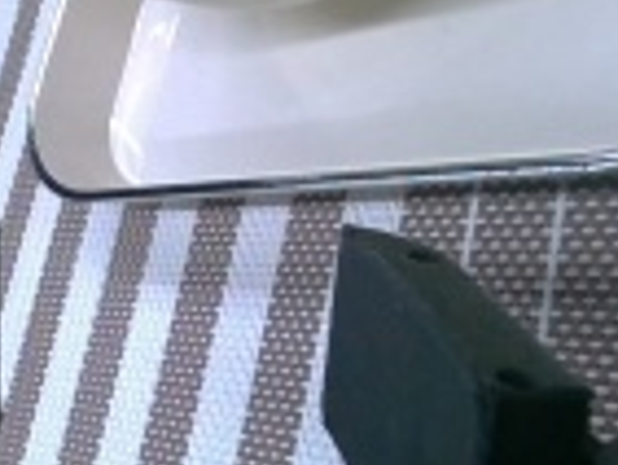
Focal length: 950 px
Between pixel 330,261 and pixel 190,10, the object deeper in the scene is pixel 190,10.
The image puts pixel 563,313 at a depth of 13.9 centimeters.
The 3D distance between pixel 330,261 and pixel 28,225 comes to 8.9 centimeters.
